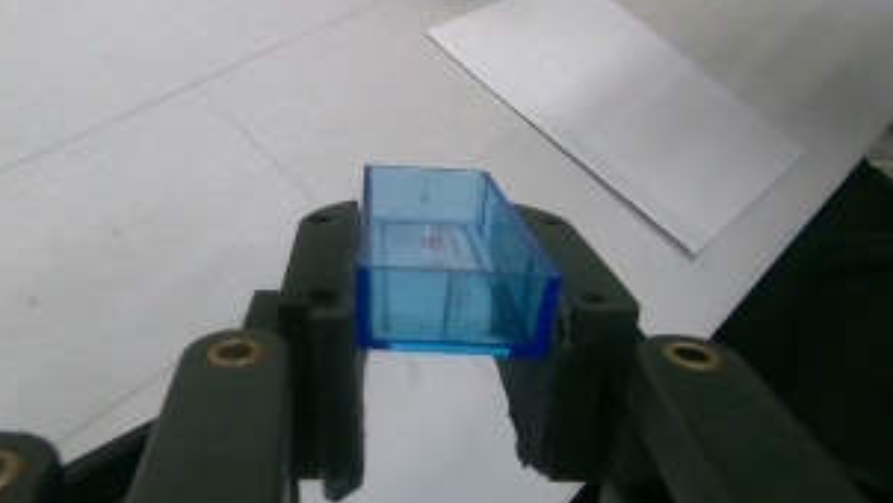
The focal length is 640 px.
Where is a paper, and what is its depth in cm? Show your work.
Location: (569, 60)
Opposite edges: (500, 0), (748, 202)
Apparent span = sqrt((748 - 500)^2 + (202 - 0)^2) = 320 px
Physical span: about 14.6 cm
Distance from the camera = focal length * physical span / apparent span = 640 * 14.6 / 320 = 29.2 cm
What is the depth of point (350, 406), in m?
0.087
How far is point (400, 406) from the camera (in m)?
0.196
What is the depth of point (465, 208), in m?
0.126
